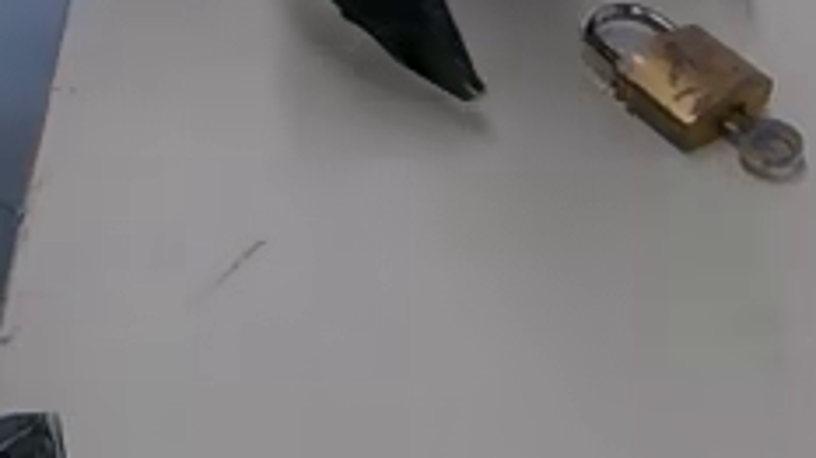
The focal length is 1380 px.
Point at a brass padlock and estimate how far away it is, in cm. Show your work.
Position in the image: (677, 82)
Edge pixels: (593, 18), (801, 166)
Apparent size = √((801 - 593)² + (166 - 18)²) = 255 px
Physical size ≈ 5.3 cm
Depth = focal length · physical size / apparent size = 1380 · 5.3 / 255 = 28.7 cm
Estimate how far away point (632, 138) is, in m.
0.27
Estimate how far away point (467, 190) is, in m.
0.26
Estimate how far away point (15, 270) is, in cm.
24.6
